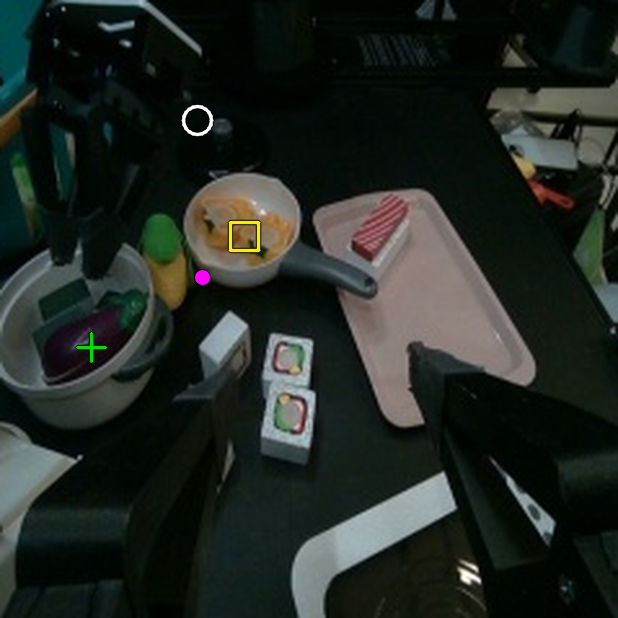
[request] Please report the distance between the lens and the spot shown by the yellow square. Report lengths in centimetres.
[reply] 40.1 centimeters
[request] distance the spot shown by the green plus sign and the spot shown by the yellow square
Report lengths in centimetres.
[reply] 15.8 centimeters
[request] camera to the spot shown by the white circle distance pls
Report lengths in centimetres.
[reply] 55.1 centimeters
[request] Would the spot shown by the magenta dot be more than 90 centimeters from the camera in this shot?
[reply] no
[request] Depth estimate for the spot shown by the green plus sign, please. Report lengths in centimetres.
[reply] 30.2 centimeters
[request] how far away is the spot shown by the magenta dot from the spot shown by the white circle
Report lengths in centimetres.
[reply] 23.2 centimeters
